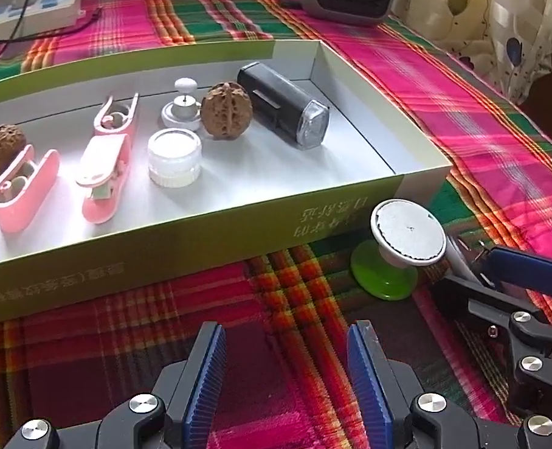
Where along the depth axis is point [101, 407], counting from the camera? I need it in cm. No need to be exact. Answer in a sentence. -> Point [101, 407] lies at roughly 11 cm from the camera.
Please give distance of point [22, 362] from point [215, 342]. I need it in cm. No need to be exact. Answer in a sentence. -> The real-world distance between point [22, 362] and point [215, 342] is approximately 8 cm.
What distance separates point [374, 246] from the camera? I need it in cm. No need to be exact. Answer in a sentence. -> In camera coordinates, point [374, 246] has a depth of 17 cm.
Which sits further from the lens, point [251, 336] or point [82, 216]? Answer in a sentence. -> Of point [82, 216] and point [251, 336], the more remote from the camera is point [82, 216].
Measured from the camera, is point [215, 342] farther than point [353, 227]? -> No.
